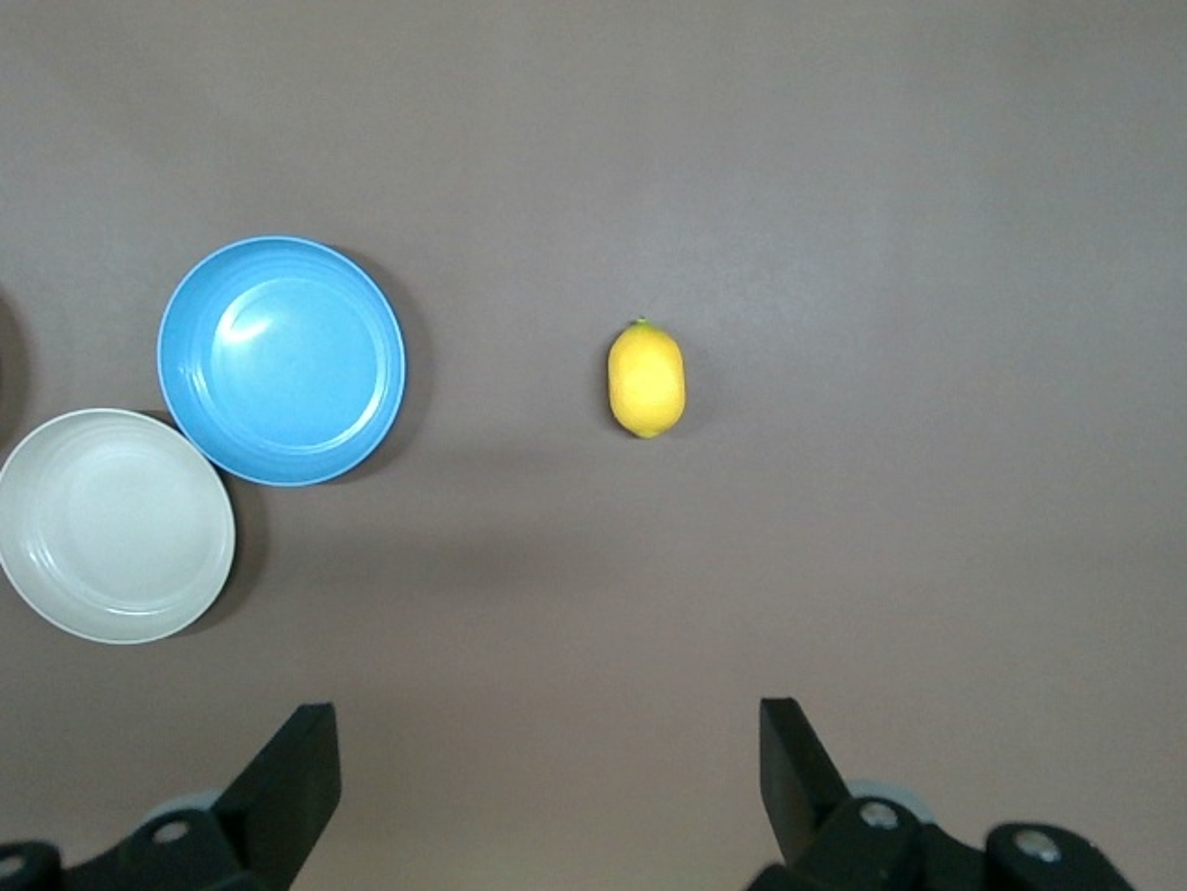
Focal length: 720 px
Question: is the yellow lemon less than 0.029m across
a: Yes b: No
Answer: b

Question: which way does the blue plate at (x=284, y=359) need to move to get to the yellow lemon? left or right?
a: left b: right
Answer: b

Question: Assuming the camera doesn't move, which way should the beige plate at (x=117, y=526) be pushed sideways so it sits in the horizontal centre of the image?
a: left b: right
Answer: b

Question: Which direction in the image, down or up, should the beige plate at (x=117, y=526) be moved toward the blue plate at (x=284, y=359)?
a: down b: up
Answer: b

Question: Image-space vertical direction of the beige plate at (x=117, y=526) relative to the yellow lemon: up or down?
a: down b: up
Answer: a

